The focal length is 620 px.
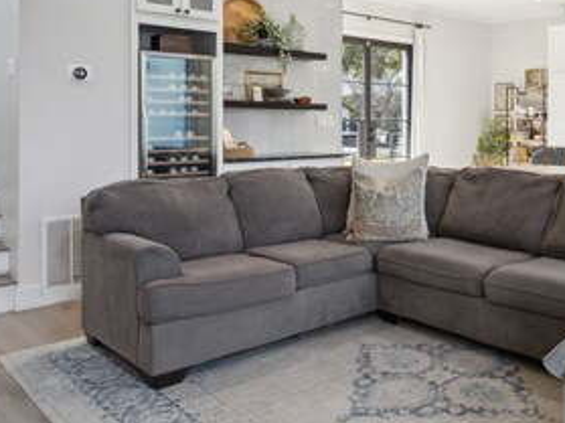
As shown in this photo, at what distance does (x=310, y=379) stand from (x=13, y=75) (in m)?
2.70

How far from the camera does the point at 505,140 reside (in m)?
8.92

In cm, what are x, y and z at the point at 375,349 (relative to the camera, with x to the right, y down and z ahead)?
(49, 68, 319)

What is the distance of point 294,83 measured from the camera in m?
5.77

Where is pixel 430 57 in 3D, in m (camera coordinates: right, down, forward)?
(2.15, -2.25, 8.62)

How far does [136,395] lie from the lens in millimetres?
2922

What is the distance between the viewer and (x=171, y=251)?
3.02 metres

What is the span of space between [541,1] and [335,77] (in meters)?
3.72

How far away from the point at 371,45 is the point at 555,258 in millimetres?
5787

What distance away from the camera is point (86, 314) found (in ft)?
11.5

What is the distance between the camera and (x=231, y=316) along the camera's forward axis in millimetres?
3050

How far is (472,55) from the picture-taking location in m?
9.20

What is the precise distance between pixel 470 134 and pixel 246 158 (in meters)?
5.24

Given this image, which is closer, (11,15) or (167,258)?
(167,258)

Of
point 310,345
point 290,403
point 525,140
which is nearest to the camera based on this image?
point 290,403

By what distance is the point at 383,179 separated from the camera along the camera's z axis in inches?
147

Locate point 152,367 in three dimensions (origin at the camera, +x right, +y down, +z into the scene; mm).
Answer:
(-503, 632, 2899)

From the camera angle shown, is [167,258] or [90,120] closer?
[167,258]

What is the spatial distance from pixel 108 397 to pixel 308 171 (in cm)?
176

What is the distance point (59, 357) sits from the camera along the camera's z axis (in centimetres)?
345

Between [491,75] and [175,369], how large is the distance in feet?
26.5

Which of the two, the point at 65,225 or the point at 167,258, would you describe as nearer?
the point at 167,258

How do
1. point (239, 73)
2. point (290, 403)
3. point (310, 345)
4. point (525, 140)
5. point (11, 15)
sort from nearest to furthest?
point (290, 403) < point (310, 345) < point (11, 15) < point (239, 73) < point (525, 140)
